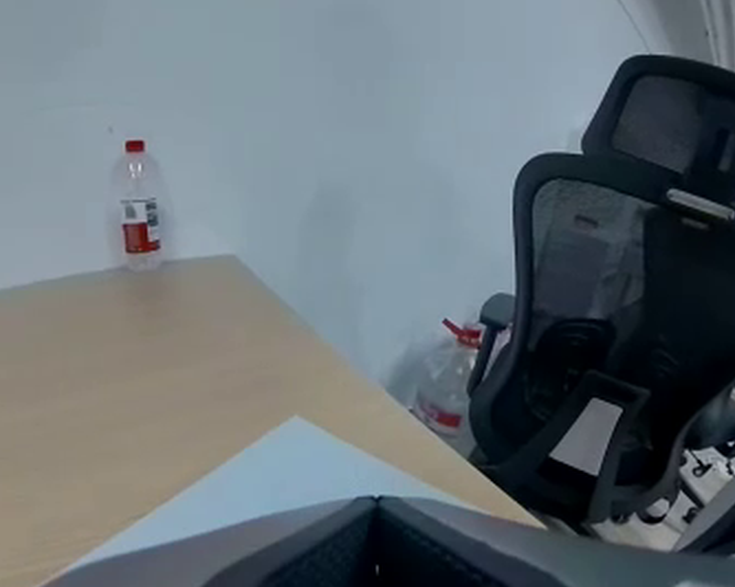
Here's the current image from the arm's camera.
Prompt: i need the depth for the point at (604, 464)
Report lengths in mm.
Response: 497 millimeters

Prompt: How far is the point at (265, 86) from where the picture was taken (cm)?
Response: 61.2 centimeters

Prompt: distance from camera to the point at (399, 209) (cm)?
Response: 91.8 centimeters

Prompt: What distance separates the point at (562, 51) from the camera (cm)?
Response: 111.0 centimeters

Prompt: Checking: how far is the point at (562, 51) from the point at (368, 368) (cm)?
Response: 148.4 centimeters

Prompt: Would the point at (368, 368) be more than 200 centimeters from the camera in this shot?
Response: no

